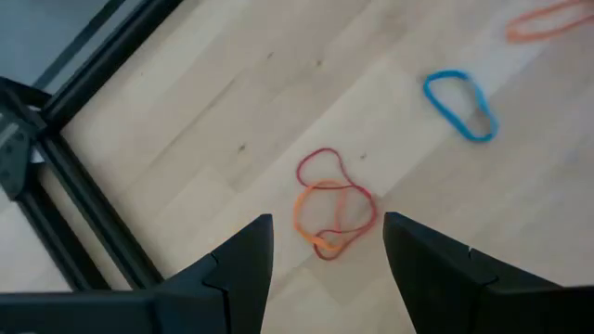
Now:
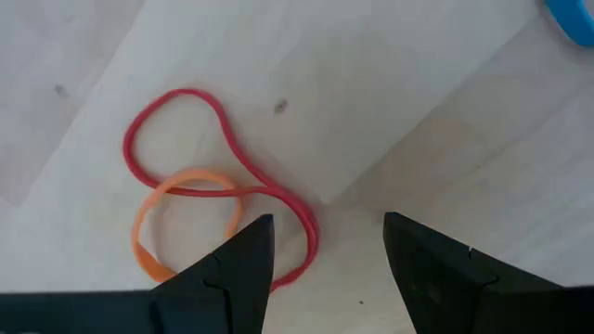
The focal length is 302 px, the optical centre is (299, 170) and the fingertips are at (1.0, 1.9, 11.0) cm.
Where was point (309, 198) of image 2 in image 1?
[372, 193]
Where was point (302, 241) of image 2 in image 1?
[369, 212]
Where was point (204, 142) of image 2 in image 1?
[331, 168]
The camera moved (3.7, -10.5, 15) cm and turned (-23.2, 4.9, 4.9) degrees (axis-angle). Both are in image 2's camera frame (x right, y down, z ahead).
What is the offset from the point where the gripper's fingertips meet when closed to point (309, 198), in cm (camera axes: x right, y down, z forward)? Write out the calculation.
Same point in image 1: (372, 193)
Lens distortion: small
With the camera's turn undone = (372, 193) rotated by (23.2, -4.9, -4.9) degrees = (345, 62)
Parallax in y = 62 − 198 = -136 px
Pixels from centre = 62 − 170 = -108 px
Depth = (focal length × move down − pixels from centre × move ahead) / parallax = (302 × (-10.5) − (-108) × 15) / (-136) = (-3171 − (-1620)) / (-136) = -1551 / (-136) = 11.4 cm
Right of the camera = (x − centre x) × depth / focal length = (309 − 299) × 11.4 / 302 = 0.4 cm
Down from the camera = (y − centre y) × depth / focal length = (198 − 170) × 11.4 / 302 = 1.1 cm
From the fingertips = (right, down, depth) − fingertips = (0.4, 1.1, 11.4) − (1.0, 1.9, 11.0) = (-0.6, -0.8, 0.4) cm
Between the fingers? maybe
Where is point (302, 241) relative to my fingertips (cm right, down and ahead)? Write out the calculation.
Same point in image 1: (369, 212)
Lens distortion: small
With the camera's turn undone = (369, 212) rotated by (23.2, -4.9, -4.9) degrees = (342, 83)
Parallax in y = 83 − 241 = -158 px
Pixels from centre = 83 − 170 = -87 px
Depth = (focal length × move down − pixels from centre × move ahead) / parallax = (302 × (-10.5) − (-87) × 15) / (-158) = (-3171 − (-1305)) / (-158) = -1866 / (-158) = 11.8 cm
Right of the camera = (x − centre x) × depth / focal length = (302 − 299) × 11.8 / 302 = 0.1 cm
Down from the camera = (y − centre y) × depth / focal length = (241 − 170) × 11.8 / 302 = 2.8 cm
From the fingertips = (right, down, depth) − fingertips = (0.1, 2.8, 11.8) − (1.0, 1.9, 11.0) = (-0.9, 0.9, 0.8) cm
Between the fingers? maybe
